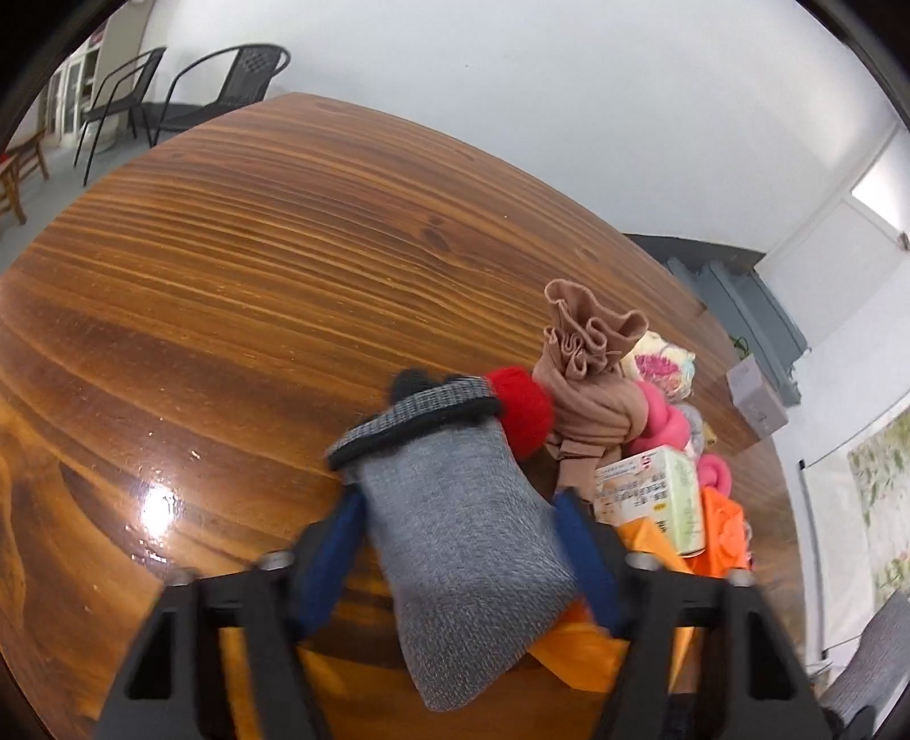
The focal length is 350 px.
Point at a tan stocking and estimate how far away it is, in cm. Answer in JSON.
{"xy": [592, 387], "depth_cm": 15.6}
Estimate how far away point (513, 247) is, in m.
0.292
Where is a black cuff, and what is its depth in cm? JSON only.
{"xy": [417, 420], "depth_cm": 10.4}
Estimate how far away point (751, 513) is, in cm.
27.2
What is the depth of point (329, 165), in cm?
24.5
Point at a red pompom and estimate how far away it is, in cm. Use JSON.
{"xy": [524, 416], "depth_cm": 13.8}
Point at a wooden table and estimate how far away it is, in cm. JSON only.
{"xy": [239, 274], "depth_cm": 15.2}
